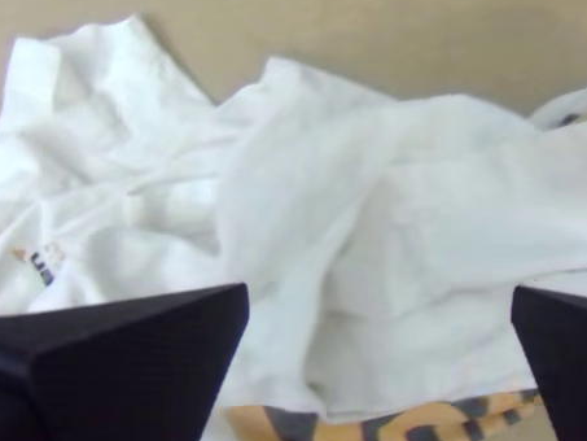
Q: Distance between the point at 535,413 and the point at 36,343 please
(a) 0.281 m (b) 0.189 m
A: a
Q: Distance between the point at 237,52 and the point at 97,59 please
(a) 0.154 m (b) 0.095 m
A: b
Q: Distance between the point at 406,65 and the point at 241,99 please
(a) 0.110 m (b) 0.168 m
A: a
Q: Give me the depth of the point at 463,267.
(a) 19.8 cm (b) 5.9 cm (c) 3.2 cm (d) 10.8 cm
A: a
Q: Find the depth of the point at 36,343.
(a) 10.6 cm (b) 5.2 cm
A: b
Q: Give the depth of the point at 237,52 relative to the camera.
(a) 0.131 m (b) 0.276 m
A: b
